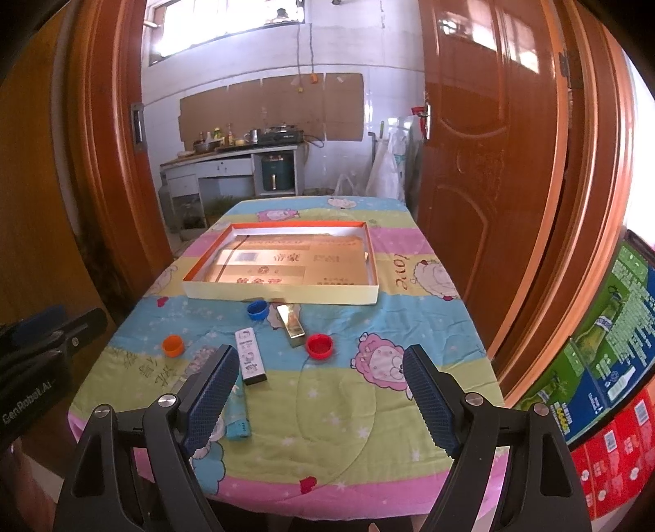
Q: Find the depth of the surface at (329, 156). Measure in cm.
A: ~208.4cm
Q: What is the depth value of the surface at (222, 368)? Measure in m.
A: ~0.091m
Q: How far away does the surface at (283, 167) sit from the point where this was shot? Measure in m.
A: ~1.816m
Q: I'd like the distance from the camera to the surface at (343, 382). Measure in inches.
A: ~9.9in
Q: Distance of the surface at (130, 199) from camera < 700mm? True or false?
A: True
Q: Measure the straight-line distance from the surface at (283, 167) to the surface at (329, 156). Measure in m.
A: ~0.508m
